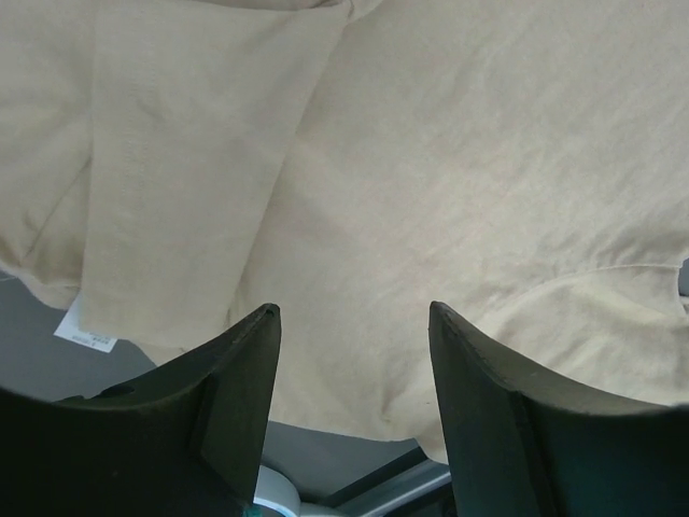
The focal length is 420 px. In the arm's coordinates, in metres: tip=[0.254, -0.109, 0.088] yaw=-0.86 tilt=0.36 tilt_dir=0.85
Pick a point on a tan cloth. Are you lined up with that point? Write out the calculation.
Tan cloth: at (487, 162)
Where the gripper would land: (362, 222)
Offset right in the image ≈ 0.059 m
Offset up in the image ≈ 0.031 m
Image right, in the arm's axes = (cos(yaw), sin(yaw)) = (cos(-0.86), sin(-0.86)) = (0.652, -0.758)
Image up, in the arm's axes = (-sin(yaw), cos(yaw)) = (0.758, 0.652)
Move = offset right × image right + offset up × image up = 0.059 × (0.652, -0.758) + 0.031 × (0.758, 0.652) = (0.062, -0.025) m
Target = tip + move = (0.254, -0.109) + (0.062, -0.025) = (0.316, -0.134) m
Distance to move = √(0.062² + (-0.025)²) = 0.067 m
Lined up (within 0.02 m)? 0.067 ≥ 0.02, so no
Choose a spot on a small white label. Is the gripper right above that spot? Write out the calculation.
Small white label: at (68, 331)
Where the gripper would land: (362, 222)
Offset right in the image ≈ -0.168 m
Offset up in the image ≈ -0.060 m
Image right, in the arm's axes = (cos(yaw), sin(yaw)) = (cos(-0.86), sin(-0.86)) = (0.652, -0.758)
Image up, in the arm's axes = (-sin(yaw), cos(yaw)) = (0.758, 0.652)
Move = offset right × image right + offset up × image up = -0.168 × (0.652, -0.758) + (-0.060) × (0.758, 0.652) = (-0.155, 0.088) m
Target = tip + move = (0.254, -0.109) + (-0.155, 0.088) = (0.099, -0.021) m
Distance to move = √((-0.155)² + 0.088²) = 0.178 m
Lined up (within 0.02 m)? 0.178 ≥ 0.02, so no
